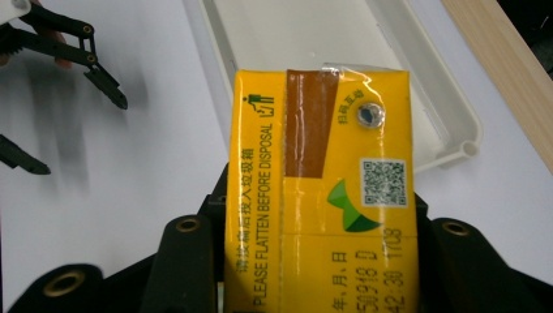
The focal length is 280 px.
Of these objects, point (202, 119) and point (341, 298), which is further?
point (202, 119)

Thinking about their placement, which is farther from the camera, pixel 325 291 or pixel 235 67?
pixel 235 67

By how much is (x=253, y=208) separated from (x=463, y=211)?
0.888 ft

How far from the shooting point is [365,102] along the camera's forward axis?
2.85 inches

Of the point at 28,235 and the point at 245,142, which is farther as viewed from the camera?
the point at 28,235

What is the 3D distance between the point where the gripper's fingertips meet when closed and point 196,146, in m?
0.182

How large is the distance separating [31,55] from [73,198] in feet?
0.556

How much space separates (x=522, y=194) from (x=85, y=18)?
0.495 metres

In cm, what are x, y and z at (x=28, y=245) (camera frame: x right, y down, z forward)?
(-21.0, 7.6, 23.9)

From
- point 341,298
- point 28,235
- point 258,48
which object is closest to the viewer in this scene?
point 341,298

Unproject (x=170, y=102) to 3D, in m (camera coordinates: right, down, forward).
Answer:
(-0.107, -0.055, 0.286)

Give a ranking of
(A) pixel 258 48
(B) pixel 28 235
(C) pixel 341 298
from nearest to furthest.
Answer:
(C) pixel 341 298, (B) pixel 28 235, (A) pixel 258 48

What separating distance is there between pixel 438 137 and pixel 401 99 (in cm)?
25.1

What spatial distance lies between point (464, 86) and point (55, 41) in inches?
15.44

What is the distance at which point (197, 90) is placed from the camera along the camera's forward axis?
0.292 metres

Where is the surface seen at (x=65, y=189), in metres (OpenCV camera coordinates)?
(-0.191, 0.030, 0.255)

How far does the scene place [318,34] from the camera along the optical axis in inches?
12.68

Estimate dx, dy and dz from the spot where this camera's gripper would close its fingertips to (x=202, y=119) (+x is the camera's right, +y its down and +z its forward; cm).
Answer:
(-8.1, -4.3, 16.9)

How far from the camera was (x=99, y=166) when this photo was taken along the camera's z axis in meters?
0.263

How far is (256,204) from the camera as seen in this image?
2.81 inches

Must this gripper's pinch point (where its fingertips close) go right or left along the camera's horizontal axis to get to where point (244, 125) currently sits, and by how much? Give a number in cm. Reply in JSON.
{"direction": "left", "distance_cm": 1.7}

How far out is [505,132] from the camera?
29.5cm

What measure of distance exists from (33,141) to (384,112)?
32.6 cm

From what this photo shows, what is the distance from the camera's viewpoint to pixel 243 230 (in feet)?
0.232

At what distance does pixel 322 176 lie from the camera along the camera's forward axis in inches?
2.80

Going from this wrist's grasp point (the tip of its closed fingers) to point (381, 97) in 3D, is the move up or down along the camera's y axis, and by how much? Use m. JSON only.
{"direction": "up", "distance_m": 0.022}

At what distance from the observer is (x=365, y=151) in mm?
71
